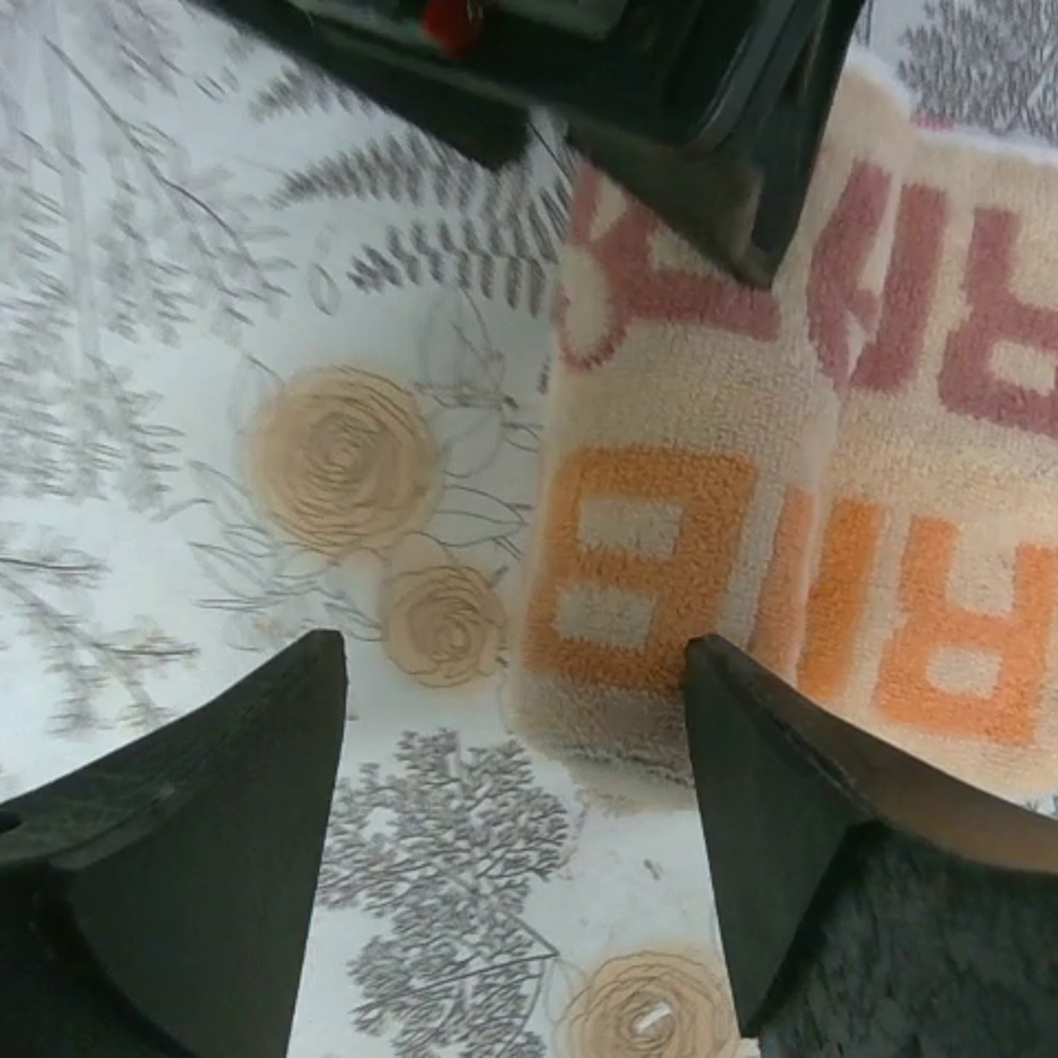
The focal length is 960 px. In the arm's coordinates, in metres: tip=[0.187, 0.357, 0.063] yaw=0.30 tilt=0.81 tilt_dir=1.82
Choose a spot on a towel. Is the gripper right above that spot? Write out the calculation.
Towel: at (862, 446)
Going straight down, the gripper lands at: (501, 601)
Gap right in the picture ≈ 0.069 m
Gap up in the picture ≈ 0.033 m
Picture right, in the arm's axes = (cos(yaw), sin(yaw)) = (cos(0.30), sin(0.30)) = (0.955, 0.296)
Picture up, in the arm's axes = (-sin(yaw), cos(yaw)) = (-0.296, 0.955)
Move = gap right × picture right + gap up × picture up = 0.069 × (0.955, 0.296) + 0.033 × (-0.296, 0.955) = (0.056, 0.052) m
Goal = tip + move = (0.187, 0.357) + (0.056, 0.052) = (0.243, 0.409) m
Distance to move = √(0.056² + 0.052²) = 0.076 m
Lined up (within 0.02 m)? 0.076 ≥ 0.02, so no
